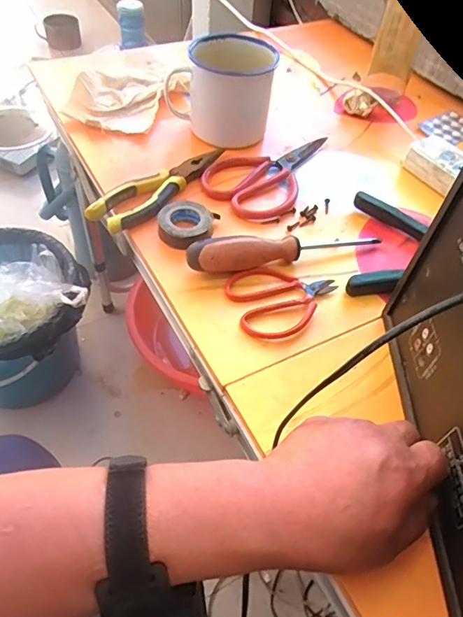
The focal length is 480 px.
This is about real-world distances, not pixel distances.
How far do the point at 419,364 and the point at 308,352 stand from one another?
0.09 m

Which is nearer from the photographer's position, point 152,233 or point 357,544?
point 357,544

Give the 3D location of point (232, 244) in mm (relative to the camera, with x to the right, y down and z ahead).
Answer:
(1, -58, 432)

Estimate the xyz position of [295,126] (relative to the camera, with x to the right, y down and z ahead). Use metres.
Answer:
(0.084, -0.240, 0.627)

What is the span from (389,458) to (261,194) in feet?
1.12

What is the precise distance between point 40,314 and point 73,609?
0.68 meters

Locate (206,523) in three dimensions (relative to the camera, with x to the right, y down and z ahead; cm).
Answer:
(-1.3, 11.2, 24.9)

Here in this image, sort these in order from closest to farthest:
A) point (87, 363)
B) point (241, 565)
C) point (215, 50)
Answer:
1. point (241, 565)
2. point (215, 50)
3. point (87, 363)

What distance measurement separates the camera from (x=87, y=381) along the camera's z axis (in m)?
0.99

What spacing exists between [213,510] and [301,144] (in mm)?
474

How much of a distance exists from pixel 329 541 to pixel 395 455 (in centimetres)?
6.2

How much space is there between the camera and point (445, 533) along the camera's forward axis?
31.1cm

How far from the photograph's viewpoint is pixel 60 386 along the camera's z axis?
0.97 meters

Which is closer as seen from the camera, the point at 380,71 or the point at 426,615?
the point at 426,615

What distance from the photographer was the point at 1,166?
1.34 meters

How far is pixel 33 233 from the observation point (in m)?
0.89

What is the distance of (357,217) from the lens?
531mm

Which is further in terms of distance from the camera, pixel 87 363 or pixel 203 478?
pixel 87 363

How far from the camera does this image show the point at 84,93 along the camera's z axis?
0.60m

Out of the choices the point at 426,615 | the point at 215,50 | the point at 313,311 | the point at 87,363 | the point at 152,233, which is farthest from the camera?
the point at 87,363

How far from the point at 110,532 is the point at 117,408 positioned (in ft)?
2.42

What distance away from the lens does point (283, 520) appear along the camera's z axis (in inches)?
10.17

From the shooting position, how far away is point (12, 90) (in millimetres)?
1482
